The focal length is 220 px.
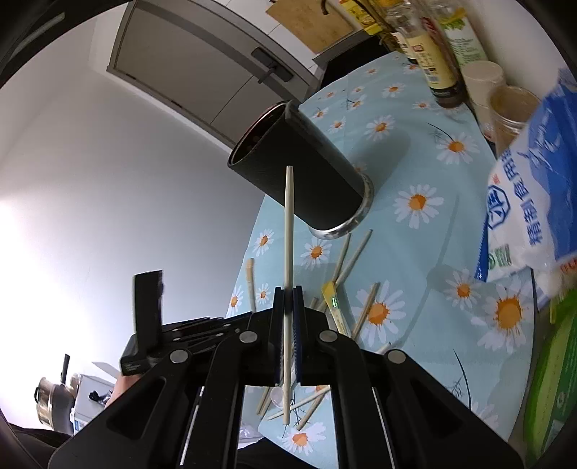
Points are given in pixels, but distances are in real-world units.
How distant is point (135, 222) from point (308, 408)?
139.4 centimetres

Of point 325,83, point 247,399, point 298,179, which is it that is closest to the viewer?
point 298,179

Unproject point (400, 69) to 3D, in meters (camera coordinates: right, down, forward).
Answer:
(0.270, -0.399, 0.353)

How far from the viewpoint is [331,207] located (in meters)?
0.267

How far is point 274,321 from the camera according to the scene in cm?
9.0

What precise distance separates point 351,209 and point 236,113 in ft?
4.687

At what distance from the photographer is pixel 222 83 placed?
112.3 cm

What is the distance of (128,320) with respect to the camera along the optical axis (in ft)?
3.351

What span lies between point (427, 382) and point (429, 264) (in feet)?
0.549

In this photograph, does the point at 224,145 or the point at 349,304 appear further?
the point at 224,145

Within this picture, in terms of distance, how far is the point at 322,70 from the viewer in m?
0.776

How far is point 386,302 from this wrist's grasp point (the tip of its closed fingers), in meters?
0.128

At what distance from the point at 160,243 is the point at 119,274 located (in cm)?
34.0

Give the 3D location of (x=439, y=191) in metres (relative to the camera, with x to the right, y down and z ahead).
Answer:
(0.174, -0.055, 0.203)

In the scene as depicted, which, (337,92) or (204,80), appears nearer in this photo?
(337,92)

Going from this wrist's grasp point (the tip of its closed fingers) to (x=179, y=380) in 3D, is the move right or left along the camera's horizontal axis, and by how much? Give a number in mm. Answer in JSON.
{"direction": "left", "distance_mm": 35}

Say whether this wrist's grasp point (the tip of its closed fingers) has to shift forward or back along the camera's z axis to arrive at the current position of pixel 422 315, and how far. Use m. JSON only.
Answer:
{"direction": "forward", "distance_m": 0.039}

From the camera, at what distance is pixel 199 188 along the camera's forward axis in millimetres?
1502

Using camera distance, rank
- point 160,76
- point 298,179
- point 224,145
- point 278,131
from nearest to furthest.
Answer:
point 278,131
point 298,179
point 160,76
point 224,145

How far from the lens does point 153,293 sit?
0.183 m

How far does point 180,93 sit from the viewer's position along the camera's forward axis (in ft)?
3.954

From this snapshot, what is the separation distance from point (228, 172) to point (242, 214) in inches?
14.22

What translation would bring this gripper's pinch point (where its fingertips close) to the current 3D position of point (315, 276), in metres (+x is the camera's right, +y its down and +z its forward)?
(0.038, 0.014, 0.165)

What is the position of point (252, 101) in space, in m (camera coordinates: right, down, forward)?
(-0.217, -0.901, 1.235)

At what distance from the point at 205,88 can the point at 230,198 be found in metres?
0.866

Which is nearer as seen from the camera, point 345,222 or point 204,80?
point 345,222

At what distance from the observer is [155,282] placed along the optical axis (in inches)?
7.37
